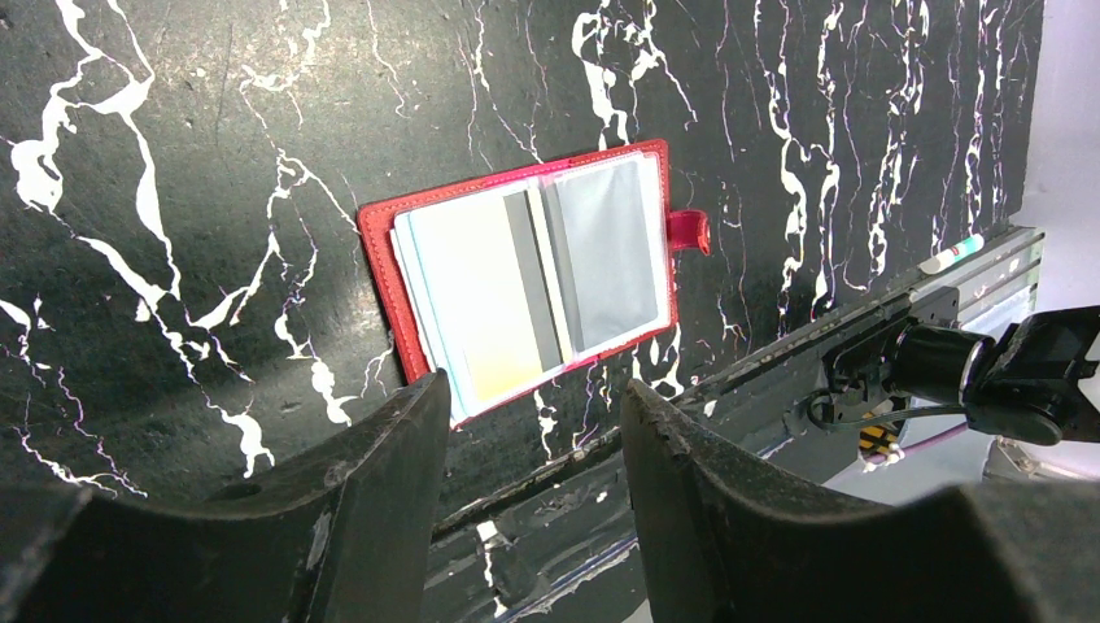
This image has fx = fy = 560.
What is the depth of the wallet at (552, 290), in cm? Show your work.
Physical size ≈ 9.9 cm
Edge pixels: (518, 170), (574, 367)
Size in the image = sqrt((574 - 518)^2 + (367 - 170)^2) = 205 px
Depth = focal length * physical size / size in the image = 560 * 9.9 / 205 = 27.0 cm
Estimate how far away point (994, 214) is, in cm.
54.5
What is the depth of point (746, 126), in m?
0.332
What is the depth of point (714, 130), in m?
0.318
